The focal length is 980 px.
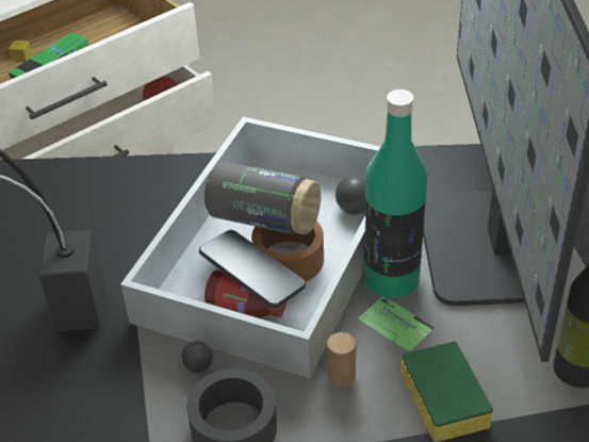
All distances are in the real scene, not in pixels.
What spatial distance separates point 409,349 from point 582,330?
22.0cm

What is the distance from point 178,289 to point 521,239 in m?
0.471

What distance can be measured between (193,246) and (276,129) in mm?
227

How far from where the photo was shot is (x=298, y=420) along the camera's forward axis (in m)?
1.184

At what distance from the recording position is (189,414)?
3.727 ft

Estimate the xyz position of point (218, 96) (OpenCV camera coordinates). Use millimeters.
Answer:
(-225, -371, 2917)

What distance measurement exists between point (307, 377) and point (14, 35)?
1.181 m

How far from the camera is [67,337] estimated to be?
1.294 meters

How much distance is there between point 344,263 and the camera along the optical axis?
1.271 meters

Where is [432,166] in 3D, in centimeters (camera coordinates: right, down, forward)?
(21.3, -8.4, 152.5)

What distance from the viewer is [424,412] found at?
3.819ft

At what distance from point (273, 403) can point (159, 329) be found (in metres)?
0.223

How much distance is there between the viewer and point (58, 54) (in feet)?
6.461

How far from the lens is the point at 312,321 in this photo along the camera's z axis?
3.939ft

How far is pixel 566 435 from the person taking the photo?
1.158 meters

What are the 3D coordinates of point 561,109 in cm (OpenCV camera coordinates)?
(25.7, -10.8, 95.8)

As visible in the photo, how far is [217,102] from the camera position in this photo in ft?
9.492
